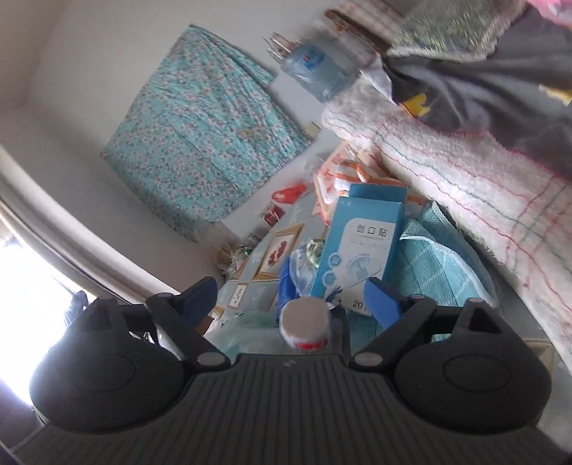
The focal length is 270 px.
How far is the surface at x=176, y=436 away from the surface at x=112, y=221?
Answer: Just about 2.00 metres.
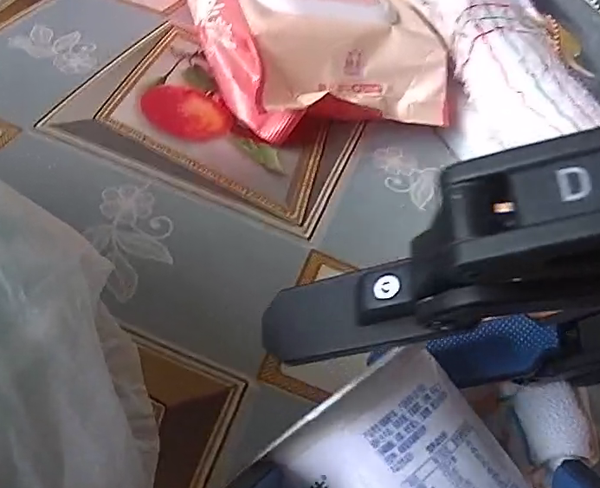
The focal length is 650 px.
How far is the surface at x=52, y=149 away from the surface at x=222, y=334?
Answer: Just about 0.12 metres.
